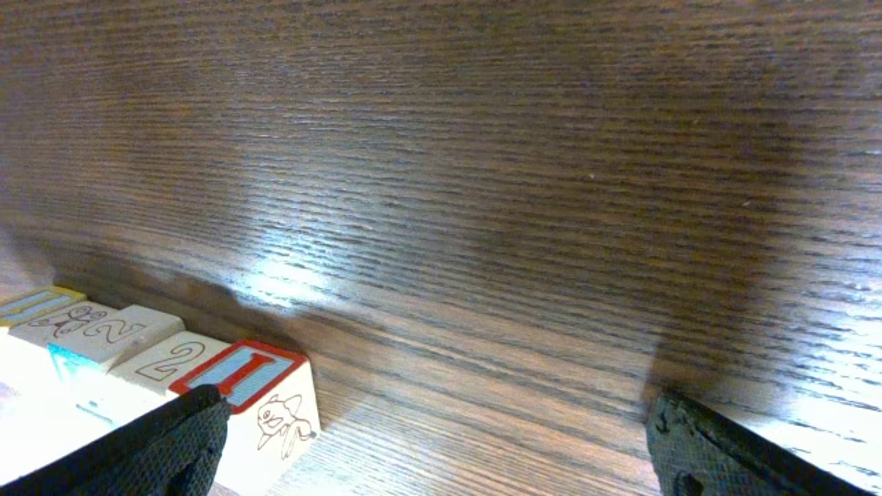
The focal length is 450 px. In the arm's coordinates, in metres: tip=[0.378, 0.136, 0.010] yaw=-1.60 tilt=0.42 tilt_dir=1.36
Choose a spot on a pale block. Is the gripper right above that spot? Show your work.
Pale block: at (262, 374)
Spot straight below the gripper: (474, 353)
Offset right in the picture ≈ -0.063 m
Offset up in the picture ≈ -0.018 m
Picture right, in the arm's axes = (cos(yaw), sin(yaw)) = (cos(-1.60), sin(-1.60)) = (-0.029, -1.000)
Picture up, in the arm's axes = (-sin(yaw), cos(yaw)) = (1.000, -0.029)
Move = offset right · picture right + offset up · picture up = -0.063 · (-0.029, -1.000) + (-0.018) · (1.000, -0.029) = (-0.016, 0.064) m
New position = tip + move = (0.378, 0.136) + (-0.016, 0.064) = (0.362, 0.200) m
Distance to move = √((-0.016)² + 0.064²) = 0.066 m
Lined up (within 0.02 m)? 0.066 ≥ 0.02, so no
